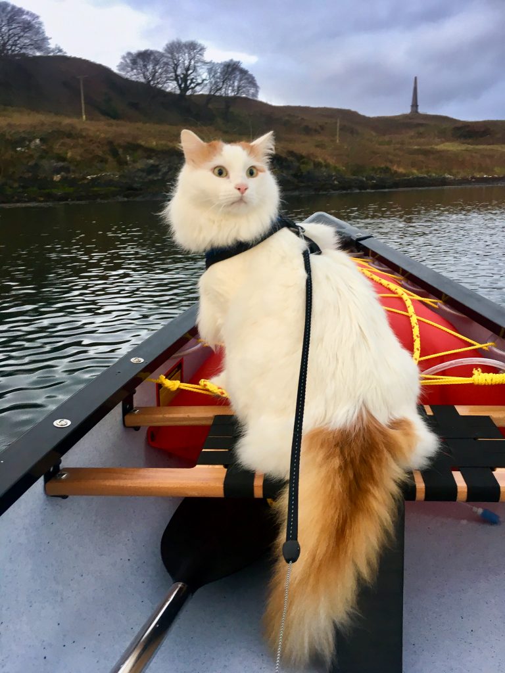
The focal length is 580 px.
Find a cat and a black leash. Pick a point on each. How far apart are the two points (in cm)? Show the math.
Cat: pixel (269, 376), depth ≈ 69.9 cm
Black leash: pixel (300, 394), depth ≈ 63.4 cm
Gap across the image ≈ 3.5 cm
Depth gap = 69.9 - 63.4 = 6.5 cm
Total distance = √(gap across the image² + depth gap²) = √(3.5² + 6.5²) = 7.4 cm
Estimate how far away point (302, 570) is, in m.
0.592
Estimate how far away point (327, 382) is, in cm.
66.4
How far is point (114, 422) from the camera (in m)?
0.883
